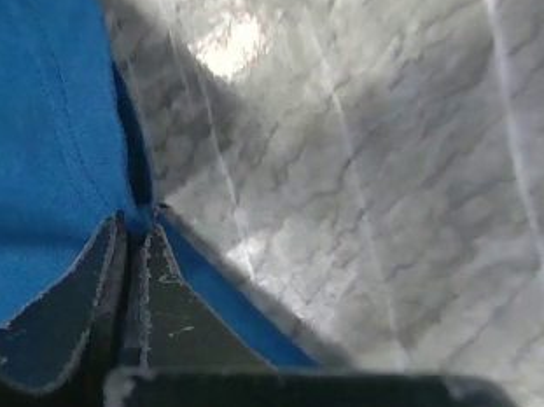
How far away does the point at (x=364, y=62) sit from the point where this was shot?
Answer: 17.9 cm
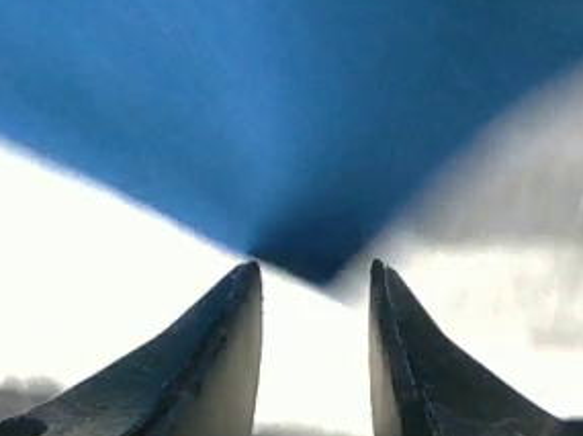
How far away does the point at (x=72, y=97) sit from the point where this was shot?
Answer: 14.7 cm
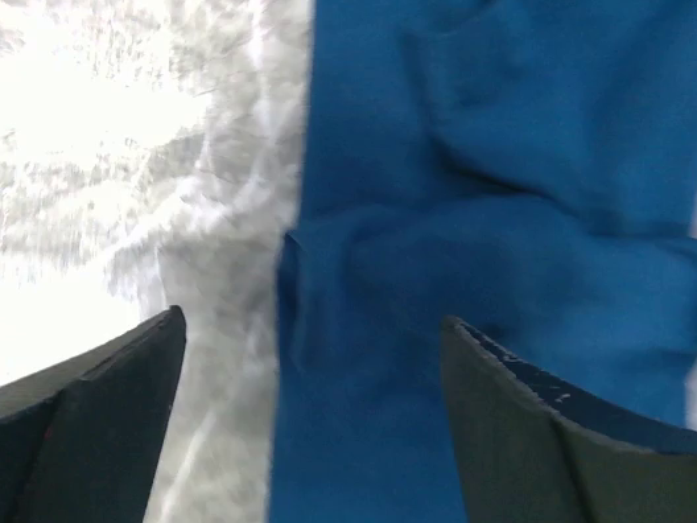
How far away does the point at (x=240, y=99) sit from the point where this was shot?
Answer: 18.8 cm
